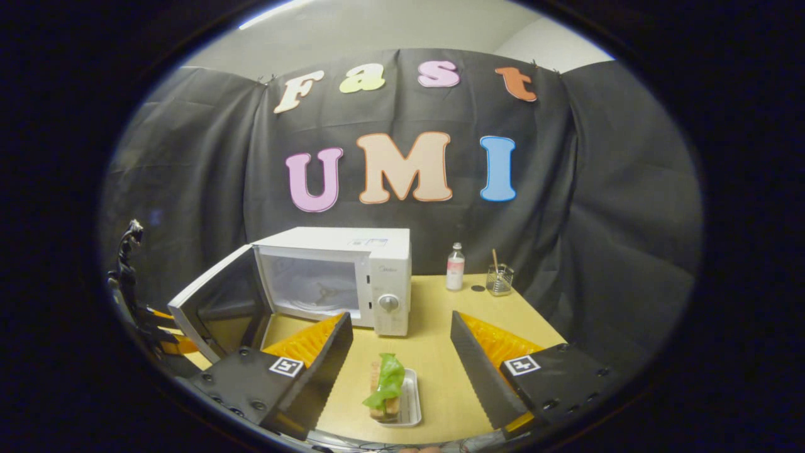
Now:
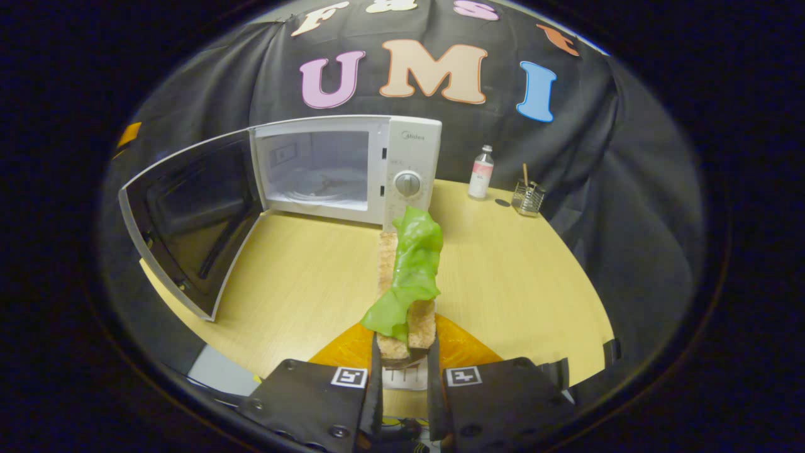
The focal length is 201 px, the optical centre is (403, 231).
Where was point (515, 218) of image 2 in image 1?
[490, 301]
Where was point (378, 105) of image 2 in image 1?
[360, 210]
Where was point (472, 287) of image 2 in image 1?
[450, 370]
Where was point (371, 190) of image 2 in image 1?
[362, 304]
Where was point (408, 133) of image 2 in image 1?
[384, 267]
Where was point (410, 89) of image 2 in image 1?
[385, 194]
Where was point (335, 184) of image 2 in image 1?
[331, 294]
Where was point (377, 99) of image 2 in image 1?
[358, 205]
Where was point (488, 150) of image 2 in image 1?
[458, 247]
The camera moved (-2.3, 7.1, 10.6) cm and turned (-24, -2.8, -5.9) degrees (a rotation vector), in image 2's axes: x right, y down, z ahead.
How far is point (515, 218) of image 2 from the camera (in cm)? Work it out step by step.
Match in image 1: (490, 301)
Lens distortion: too large to triangulate
Depth by eye ≈ 48.4 cm
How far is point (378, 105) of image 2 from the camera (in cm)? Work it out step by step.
Match in image 1: (360, 210)
Lens distortion: too large to triangulate
Depth by eye ≈ 53.6 cm
